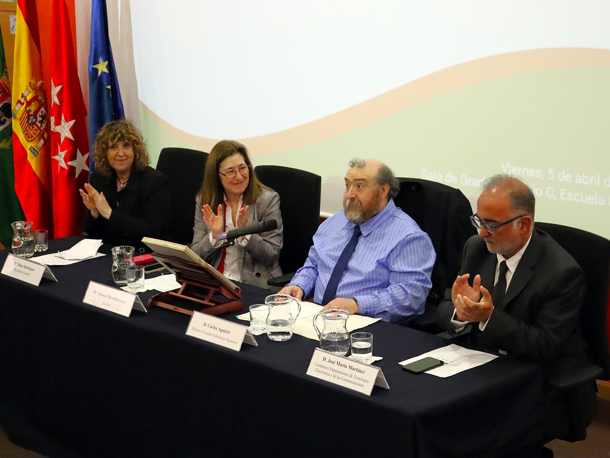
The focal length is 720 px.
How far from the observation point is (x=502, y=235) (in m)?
2.24

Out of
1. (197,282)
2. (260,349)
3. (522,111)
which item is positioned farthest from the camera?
(522,111)

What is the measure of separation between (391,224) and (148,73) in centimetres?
266

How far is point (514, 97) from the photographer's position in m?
3.12

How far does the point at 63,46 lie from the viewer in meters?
4.75

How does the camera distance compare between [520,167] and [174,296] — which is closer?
[174,296]

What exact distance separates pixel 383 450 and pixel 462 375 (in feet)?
1.06

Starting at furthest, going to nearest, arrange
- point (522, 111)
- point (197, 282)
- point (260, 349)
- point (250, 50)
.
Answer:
point (250, 50)
point (522, 111)
point (197, 282)
point (260, 349)

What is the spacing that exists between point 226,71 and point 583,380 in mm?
2941

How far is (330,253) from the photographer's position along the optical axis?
3064 mm

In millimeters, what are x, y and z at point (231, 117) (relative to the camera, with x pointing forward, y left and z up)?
(4379, 447, 675)

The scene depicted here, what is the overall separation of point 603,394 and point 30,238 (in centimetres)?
275

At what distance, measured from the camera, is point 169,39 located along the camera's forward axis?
468 cm

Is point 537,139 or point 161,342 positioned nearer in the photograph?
point 161,342

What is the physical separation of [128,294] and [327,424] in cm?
95

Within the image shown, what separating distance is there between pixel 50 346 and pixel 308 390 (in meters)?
1.31

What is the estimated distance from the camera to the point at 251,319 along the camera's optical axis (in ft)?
7.70

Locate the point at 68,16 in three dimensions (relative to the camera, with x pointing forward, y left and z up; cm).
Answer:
(478, 157, 140)

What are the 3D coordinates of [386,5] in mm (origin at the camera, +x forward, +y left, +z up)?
(3490, -395, 1080)

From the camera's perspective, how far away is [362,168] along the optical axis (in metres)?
2.93

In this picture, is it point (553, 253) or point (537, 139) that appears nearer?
point (553, 253)

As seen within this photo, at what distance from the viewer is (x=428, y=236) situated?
2.90 m

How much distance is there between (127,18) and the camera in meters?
4.90
